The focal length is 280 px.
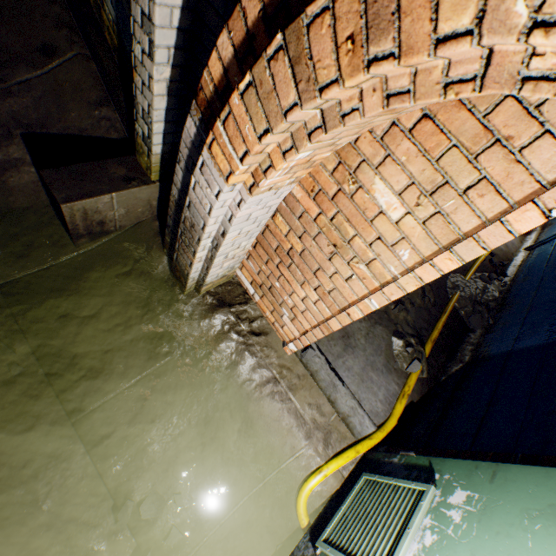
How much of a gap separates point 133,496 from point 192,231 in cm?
193

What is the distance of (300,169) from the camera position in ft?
4.50

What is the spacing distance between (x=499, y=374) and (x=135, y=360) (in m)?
3.42

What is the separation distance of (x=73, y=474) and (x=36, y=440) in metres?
0.37

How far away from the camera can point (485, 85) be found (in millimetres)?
627

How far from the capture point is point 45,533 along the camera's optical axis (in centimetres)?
183

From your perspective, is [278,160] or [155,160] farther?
[155,160]

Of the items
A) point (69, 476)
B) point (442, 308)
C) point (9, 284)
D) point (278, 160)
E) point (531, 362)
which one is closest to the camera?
point (278, 160)

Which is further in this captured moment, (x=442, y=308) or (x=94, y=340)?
(x=442, y=308)

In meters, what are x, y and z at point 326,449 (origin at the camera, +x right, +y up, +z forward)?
(0.40, -1.43, 2.32)

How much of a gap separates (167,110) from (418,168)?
164cm

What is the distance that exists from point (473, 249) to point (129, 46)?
271cm

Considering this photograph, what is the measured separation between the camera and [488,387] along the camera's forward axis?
8.79ft

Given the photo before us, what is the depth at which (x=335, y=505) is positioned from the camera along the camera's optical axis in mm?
2066

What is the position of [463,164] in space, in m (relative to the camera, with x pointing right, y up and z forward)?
(0.70, 0.43, 1.05)

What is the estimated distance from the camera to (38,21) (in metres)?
2.26

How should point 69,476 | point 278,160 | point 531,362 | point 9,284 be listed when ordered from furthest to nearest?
point 531,362
point 9,284
point 69,476
point 278,160

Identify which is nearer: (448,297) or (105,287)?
(105,287)

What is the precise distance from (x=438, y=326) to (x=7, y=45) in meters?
5.04

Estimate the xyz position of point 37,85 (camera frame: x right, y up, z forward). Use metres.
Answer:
(-2.00, 1.60, 2.31)

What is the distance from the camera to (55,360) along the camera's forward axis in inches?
84.6

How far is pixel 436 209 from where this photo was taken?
1183 millimetres

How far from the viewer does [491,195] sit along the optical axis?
3.38 feet
